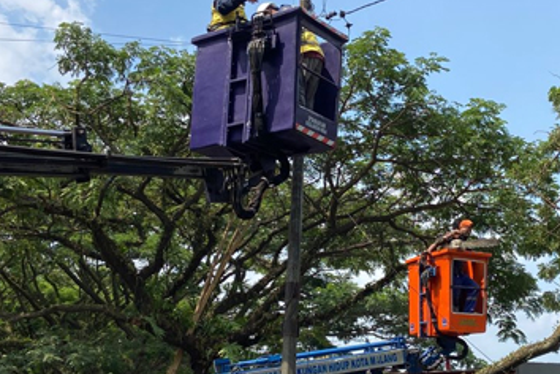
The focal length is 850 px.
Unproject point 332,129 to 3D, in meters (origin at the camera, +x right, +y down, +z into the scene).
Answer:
(0.46, -0.49, 7.24)

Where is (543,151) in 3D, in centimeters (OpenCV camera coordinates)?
(415, -57, 1305)

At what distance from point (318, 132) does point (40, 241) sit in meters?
14.1

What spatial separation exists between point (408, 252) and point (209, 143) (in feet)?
38.5

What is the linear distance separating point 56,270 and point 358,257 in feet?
31.2

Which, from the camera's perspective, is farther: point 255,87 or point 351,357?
point 351,357

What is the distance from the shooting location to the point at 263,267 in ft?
68.9

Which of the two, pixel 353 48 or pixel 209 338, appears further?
pixel 209 338

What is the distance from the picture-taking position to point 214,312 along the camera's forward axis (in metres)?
19.1

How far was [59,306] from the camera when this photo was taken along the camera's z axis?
18086 millimetres

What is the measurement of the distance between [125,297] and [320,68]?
14.9 meters

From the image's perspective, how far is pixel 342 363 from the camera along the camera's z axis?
43.5 feet

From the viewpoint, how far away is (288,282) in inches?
355

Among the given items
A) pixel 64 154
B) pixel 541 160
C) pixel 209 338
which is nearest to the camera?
pixel 64 154

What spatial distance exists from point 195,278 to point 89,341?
3053 millimetres

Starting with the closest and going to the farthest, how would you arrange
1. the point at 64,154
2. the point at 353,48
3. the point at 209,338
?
the point at 64,154
the point at 353,48
the point at 209,338

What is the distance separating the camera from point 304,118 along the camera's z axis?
22.6 ft

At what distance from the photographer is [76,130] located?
6.45m

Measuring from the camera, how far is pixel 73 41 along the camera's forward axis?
52.3 ft

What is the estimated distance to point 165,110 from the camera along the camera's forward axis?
607 inches

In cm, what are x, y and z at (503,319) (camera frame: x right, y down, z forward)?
(482, 284, 1778)

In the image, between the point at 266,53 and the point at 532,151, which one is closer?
the point at 266,53

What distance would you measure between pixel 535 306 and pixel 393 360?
5781mm
